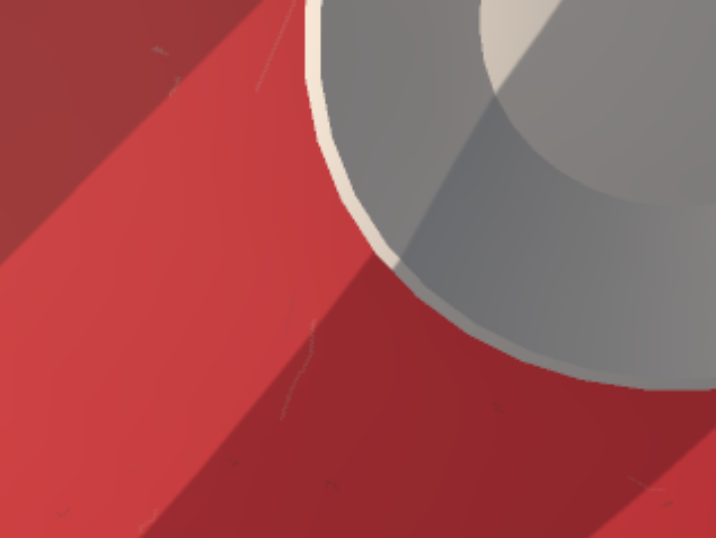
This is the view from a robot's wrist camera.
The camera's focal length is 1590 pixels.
Operator: Please report the distance between the lens and the spot at (534,290). Report lengths in cm.
Robot: about 34.2 centimetres
Operator: Please report the distance between the lens and the spot at (161,46). Report lengths in cm.
Robot: about 33.0 centimetres
Operator: Please report the distance between the lens and the spot at (163,283). Report lengths in cm.
Robot: about 36.0 centimetres
Operator: Please report the distance between the lens and the spot at (181,222). Report lengths in cm.
Robot: about 35.2 centimetres
Operator: Please report the distance between the lens and the spot at (545,195). Report lengths in cm.
Robot: about 34.1 centimetres
Operator: Please report the distance between the lens and the spot at (631,493). Report lengths in cm.
Robot: about 39.3 centimetres
Operator: Is it more than 72 centimetres from the camera to the spot at (407,181)? Return a boolean.
Robot: false
Operator: What's the as-the-crow-flies distance from the spot at (181,222) to the spot at (407,181)? Report lengths in cm.
Robot: about 5.5 centimetres
